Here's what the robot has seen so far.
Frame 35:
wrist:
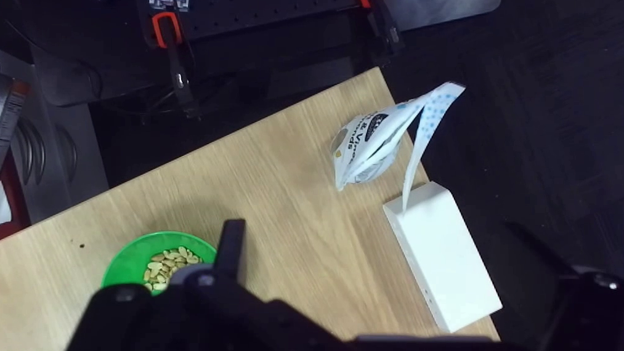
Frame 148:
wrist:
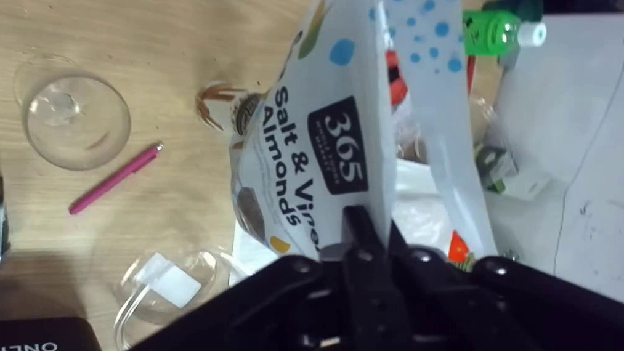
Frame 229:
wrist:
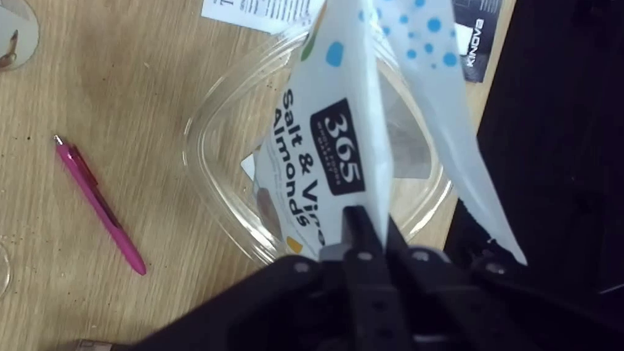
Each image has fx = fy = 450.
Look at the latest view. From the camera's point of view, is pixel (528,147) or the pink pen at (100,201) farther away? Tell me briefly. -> Pixel (528,147) is farther.
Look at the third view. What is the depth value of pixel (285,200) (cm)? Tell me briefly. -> Estimated at 20.9 centimetres.
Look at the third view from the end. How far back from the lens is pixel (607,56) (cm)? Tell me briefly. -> 149.7 centimetres from the camera.
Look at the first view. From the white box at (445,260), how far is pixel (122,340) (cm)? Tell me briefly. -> 54.3 centimetres
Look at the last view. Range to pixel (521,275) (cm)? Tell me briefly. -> I'd estimate 11.9 centimetres.
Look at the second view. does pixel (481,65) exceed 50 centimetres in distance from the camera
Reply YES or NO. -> YES
